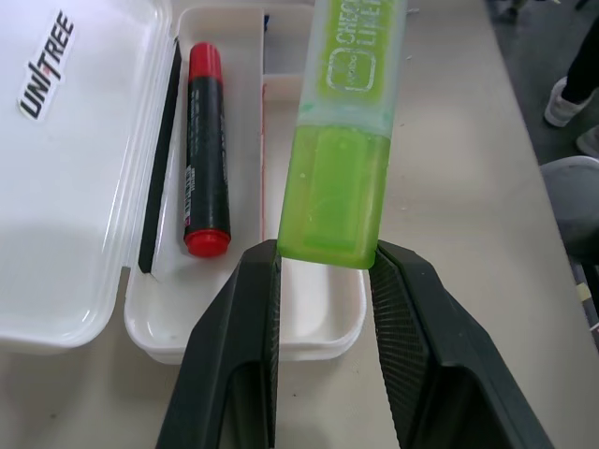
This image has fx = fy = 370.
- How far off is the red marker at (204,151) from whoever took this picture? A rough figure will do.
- About 17 cm
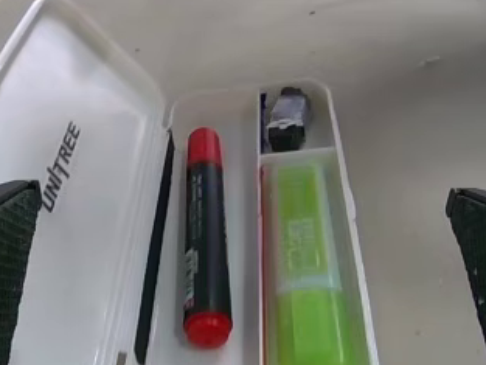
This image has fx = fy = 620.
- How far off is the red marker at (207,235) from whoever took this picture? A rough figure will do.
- About 25 cm
